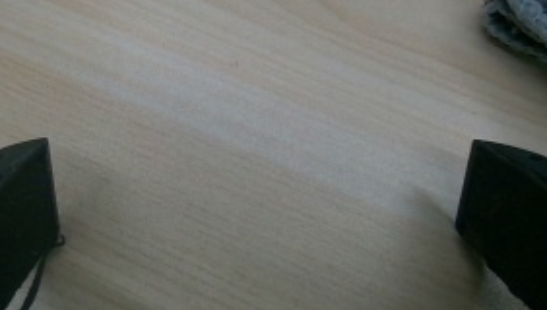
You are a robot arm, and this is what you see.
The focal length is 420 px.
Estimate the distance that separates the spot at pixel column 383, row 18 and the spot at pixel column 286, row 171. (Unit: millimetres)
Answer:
around 58 mm
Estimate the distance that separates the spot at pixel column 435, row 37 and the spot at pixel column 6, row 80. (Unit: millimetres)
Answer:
around 123 mm
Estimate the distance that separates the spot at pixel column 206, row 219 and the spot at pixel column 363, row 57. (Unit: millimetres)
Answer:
around 64 mm
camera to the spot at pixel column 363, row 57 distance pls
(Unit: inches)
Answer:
around 4.8 in
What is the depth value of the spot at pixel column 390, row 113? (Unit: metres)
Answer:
around 0.116 m
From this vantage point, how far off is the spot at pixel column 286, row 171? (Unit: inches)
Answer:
around 4.2 in
